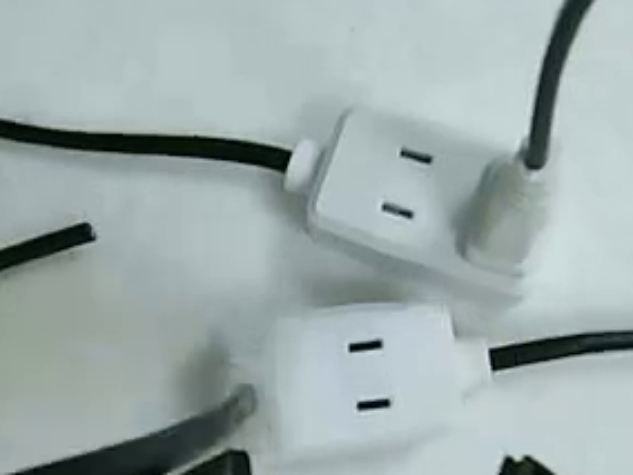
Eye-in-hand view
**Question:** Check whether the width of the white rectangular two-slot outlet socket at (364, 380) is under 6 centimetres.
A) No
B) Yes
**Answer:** B

